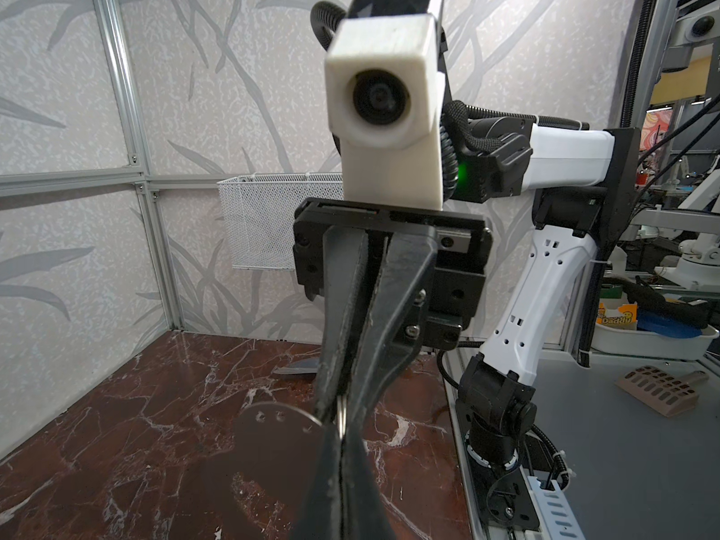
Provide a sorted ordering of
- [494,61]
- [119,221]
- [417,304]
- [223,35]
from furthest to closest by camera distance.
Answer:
1. [119,221]
2. [223,35]
3. [494,61]
4. [417,304]

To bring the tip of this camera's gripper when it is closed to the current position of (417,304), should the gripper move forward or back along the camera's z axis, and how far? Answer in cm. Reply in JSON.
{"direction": "forward", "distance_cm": 5.2}

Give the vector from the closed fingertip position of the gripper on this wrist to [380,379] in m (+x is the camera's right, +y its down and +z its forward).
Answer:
(0.015, -0.007, 0.037)

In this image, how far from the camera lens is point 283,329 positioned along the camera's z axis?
82.8cm

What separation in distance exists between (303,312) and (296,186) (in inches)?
12.31

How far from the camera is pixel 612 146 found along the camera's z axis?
1.197 feet

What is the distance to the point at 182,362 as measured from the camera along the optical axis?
2.190 ft

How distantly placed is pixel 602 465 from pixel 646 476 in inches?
2.03

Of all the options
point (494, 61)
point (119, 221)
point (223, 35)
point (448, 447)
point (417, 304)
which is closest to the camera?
point (417, 304)

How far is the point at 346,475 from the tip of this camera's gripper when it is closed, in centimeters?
2.3

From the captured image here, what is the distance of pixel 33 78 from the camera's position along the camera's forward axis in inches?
19.94

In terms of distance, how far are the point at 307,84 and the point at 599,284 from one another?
717 millimetres

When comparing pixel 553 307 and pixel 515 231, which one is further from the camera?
pixel 515 231

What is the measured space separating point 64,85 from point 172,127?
0.627 ft

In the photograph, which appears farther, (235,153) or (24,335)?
(235,153)

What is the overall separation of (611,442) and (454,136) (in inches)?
21.87

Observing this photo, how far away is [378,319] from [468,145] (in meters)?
0.170

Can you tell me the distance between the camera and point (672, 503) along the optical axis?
42.3 cm

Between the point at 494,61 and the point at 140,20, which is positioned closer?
the point at 494,61

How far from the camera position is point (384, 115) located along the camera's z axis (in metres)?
0.111

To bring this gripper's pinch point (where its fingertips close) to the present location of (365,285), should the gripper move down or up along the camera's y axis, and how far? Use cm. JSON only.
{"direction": "up", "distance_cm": 4.4}

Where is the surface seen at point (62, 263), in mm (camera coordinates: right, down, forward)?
(-588, -11, 564)

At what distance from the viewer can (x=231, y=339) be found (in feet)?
2.468

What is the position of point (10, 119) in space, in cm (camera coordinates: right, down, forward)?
(-59.1, -23.7, 47.7)

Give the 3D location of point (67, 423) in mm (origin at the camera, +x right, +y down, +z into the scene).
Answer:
(-523, 256, 511)

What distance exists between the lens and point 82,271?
601 mm

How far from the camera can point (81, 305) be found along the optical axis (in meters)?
0.603
